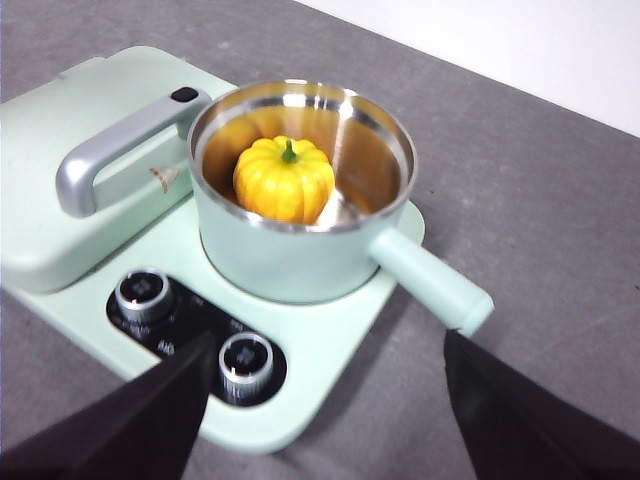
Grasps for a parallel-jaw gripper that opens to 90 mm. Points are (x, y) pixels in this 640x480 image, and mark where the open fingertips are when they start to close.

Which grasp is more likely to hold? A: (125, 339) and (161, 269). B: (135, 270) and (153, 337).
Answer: B

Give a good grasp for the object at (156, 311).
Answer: [[114, 277], [174, 331]]

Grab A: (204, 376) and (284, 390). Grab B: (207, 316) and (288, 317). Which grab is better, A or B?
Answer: A

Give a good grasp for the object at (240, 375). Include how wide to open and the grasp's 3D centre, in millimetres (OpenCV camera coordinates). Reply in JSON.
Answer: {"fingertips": [[203, 370], [288, 367]], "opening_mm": 53, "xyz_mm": [-52, 83, 286]}

